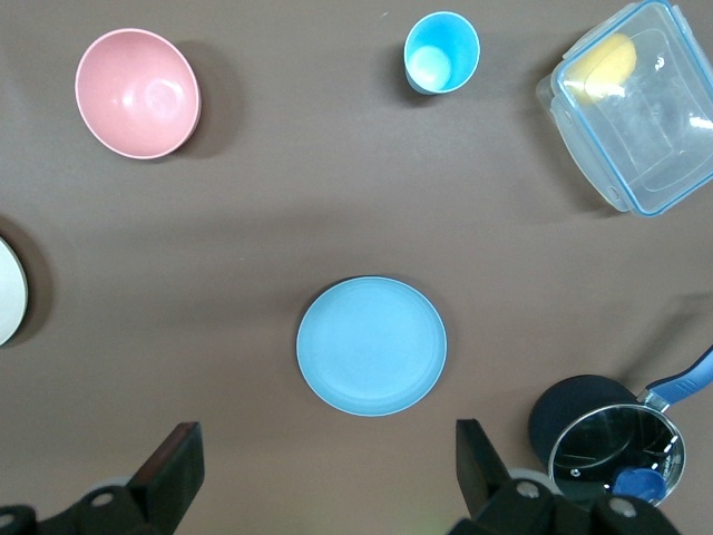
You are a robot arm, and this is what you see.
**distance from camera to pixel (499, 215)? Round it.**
Around 22 inches.

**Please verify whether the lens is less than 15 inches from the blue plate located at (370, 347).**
nope

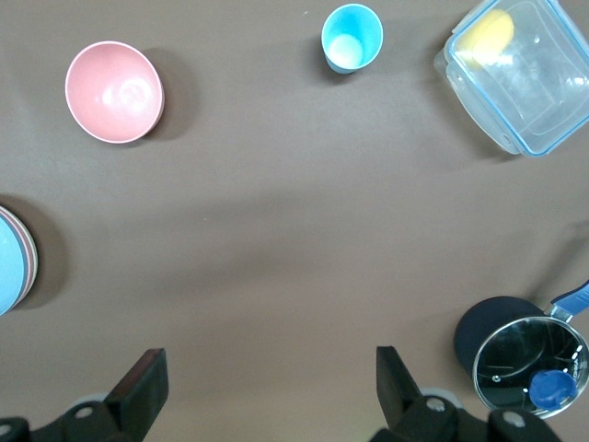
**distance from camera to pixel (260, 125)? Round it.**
Around 21 inches.

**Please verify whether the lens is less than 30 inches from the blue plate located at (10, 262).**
yep

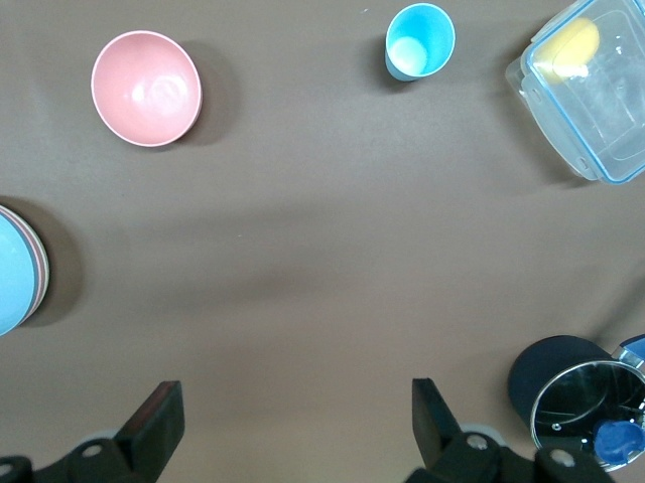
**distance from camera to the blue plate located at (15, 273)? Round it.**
Around 21 inches.

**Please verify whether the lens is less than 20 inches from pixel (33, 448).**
nope

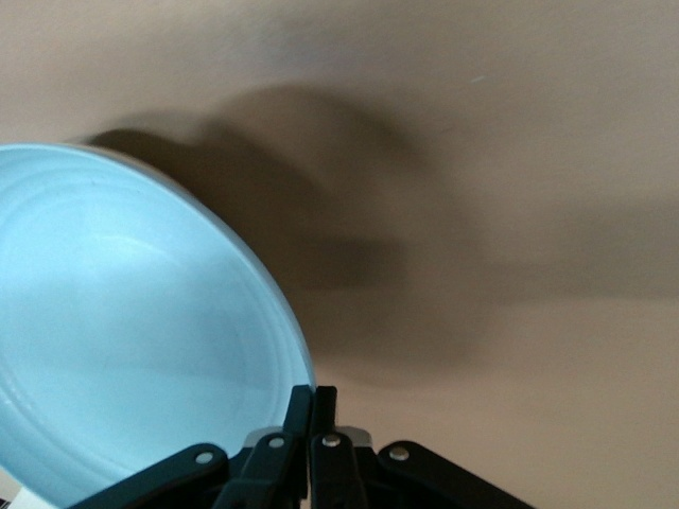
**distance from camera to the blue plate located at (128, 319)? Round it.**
Around 8 inches.

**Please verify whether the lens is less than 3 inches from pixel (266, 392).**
nope

